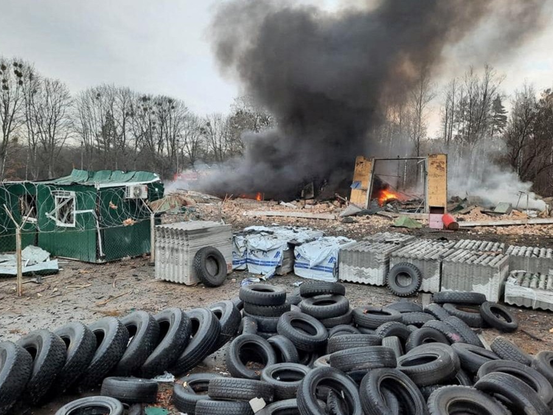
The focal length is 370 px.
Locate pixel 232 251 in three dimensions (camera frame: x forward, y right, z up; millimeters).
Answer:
(8900, -1057, -1060)

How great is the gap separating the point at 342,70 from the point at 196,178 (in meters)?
13.6

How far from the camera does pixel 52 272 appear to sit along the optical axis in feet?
28.5

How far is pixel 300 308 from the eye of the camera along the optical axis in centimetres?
531

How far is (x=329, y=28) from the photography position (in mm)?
25944

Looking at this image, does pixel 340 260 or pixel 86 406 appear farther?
pixel 340 260

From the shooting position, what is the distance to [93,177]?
39.3 ft

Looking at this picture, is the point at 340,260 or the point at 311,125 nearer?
the point at 340,260

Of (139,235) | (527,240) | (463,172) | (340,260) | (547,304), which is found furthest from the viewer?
(463,172)

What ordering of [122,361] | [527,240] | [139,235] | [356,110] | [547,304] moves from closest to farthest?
[122,361], [547,304], [139,235], [527,240], [356,110]

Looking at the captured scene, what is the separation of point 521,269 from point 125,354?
25.3 feet

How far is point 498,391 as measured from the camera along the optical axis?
295 cm

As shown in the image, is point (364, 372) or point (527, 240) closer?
point (364, 372)

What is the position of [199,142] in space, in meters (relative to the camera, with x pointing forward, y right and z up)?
(50.74, -10.65, 8.92)

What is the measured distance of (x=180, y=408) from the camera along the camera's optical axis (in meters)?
3.44

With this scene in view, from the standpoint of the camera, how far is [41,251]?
9.96 meters

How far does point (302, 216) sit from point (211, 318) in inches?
562

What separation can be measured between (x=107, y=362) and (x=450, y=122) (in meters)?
42.3

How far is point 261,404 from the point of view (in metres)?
3.13

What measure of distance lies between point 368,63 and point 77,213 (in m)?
21.3

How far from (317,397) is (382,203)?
20293mm

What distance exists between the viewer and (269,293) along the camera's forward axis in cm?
515

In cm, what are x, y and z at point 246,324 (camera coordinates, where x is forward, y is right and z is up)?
(479, -40, -151)
